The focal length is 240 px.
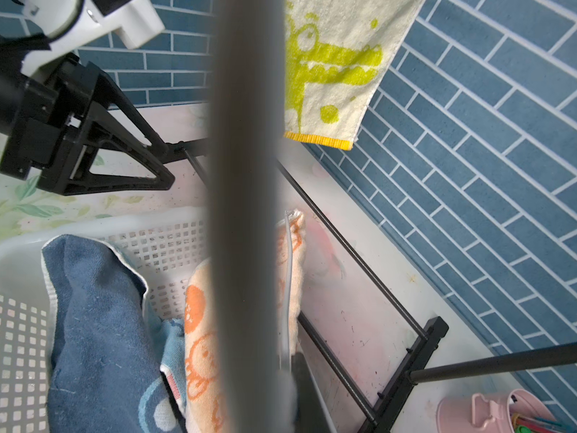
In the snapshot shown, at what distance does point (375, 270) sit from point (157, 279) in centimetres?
42.5

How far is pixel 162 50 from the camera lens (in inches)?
22.35

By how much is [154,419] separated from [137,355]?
5.8 centimetres

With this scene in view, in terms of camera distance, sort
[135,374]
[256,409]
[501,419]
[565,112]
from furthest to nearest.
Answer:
[565,112]
[501,419]
[135,374]
[256,409]

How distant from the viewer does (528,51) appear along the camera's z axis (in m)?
0.39

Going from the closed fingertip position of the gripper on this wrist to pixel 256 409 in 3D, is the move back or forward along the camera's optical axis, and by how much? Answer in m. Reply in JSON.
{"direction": "back", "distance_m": 0.029}

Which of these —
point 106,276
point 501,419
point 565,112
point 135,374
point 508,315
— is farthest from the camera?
point 508,315

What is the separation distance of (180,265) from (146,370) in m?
0.14

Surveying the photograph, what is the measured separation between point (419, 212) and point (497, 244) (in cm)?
14.8

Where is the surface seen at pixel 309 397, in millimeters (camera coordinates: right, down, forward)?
(6, 49, 69)

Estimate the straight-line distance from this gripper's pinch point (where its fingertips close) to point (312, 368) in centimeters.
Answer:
31.7

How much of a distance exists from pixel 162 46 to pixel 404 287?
743mm

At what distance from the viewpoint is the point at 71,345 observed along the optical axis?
0.24 metres

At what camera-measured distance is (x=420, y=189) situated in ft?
1.83

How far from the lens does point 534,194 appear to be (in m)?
0.43

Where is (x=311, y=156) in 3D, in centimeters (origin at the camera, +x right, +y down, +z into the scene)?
(6.5, -15.8, 70.5)

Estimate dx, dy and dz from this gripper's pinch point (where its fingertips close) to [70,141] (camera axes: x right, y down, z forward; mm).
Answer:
(-151, -103, 73)

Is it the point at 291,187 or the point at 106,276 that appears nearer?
the point at 106,276

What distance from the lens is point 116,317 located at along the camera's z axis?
0.792ft

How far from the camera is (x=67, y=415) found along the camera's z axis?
22.6 cm

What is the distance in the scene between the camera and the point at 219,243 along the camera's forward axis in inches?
4.44

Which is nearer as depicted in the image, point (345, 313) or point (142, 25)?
point (142, 25)

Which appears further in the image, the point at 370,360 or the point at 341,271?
the point at 341,271

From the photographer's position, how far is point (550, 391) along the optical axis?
467 mm

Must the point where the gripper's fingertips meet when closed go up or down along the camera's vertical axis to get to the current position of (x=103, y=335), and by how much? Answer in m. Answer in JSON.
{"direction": "down", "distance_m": 0.061}

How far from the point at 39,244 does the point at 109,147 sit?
0.510 feet

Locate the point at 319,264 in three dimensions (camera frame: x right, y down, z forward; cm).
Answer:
(6.2, 9.1, 48.8)
